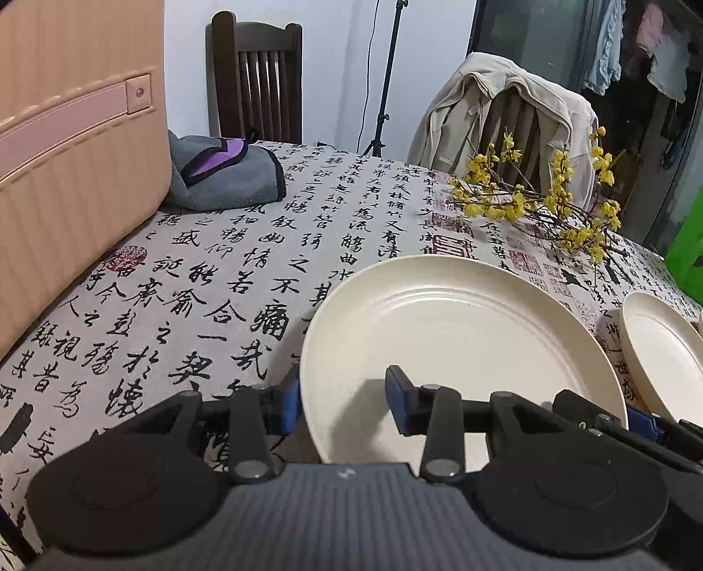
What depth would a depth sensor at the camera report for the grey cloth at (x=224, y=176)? 31.9 centimeters.
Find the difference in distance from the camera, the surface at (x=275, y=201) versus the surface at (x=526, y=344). 12.2 centimeters.
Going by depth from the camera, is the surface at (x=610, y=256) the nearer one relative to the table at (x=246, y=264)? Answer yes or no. No.
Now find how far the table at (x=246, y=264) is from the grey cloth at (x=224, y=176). 13.8 centimeters.
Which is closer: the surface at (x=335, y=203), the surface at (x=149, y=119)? The surface at (x=149, y=119).
